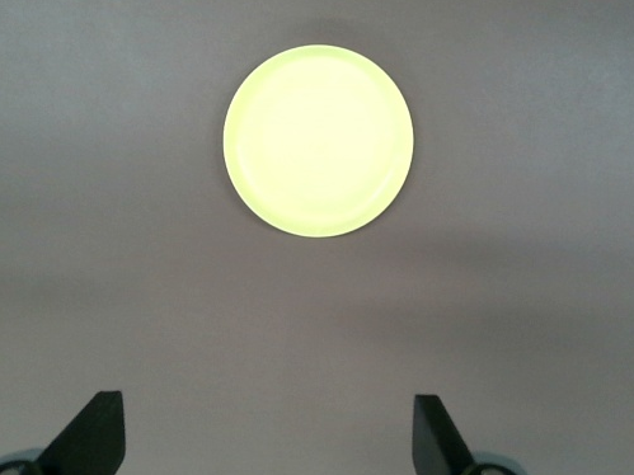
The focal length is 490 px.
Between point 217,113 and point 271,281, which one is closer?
point 217,113

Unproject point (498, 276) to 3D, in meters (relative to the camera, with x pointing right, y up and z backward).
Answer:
(0.191, -0.041, -0.521)

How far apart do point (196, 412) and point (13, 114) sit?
36.7 centimetres

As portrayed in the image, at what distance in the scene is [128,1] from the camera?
1.538 feet

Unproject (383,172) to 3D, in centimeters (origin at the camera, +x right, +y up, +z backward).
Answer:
(6.6, 6.6, -49.6)

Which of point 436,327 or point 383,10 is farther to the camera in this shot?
point 436,327

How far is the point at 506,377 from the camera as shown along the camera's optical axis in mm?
537

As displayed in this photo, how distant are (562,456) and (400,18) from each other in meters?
0.502

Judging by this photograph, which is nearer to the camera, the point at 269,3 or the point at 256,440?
the point at 269,3

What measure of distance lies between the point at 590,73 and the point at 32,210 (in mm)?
585

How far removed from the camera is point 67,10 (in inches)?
18.47

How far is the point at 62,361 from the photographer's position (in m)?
0.533

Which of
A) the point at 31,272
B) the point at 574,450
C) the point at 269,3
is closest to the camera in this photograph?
the point at 269,3

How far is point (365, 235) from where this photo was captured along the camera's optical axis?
0.514 metres

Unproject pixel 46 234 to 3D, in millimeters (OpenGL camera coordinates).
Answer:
(-285, 3, -509)

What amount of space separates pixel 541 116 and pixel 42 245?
0.533m

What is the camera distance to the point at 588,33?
48.0 cm

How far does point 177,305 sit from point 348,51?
31.3cm

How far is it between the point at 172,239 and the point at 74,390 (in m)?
0.206

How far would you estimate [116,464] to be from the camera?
0.471 feet

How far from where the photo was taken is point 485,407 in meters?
0.542

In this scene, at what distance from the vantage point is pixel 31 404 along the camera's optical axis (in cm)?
54.1

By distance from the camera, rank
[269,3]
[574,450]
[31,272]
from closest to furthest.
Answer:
[269,3] < [31,272] < [574,450]
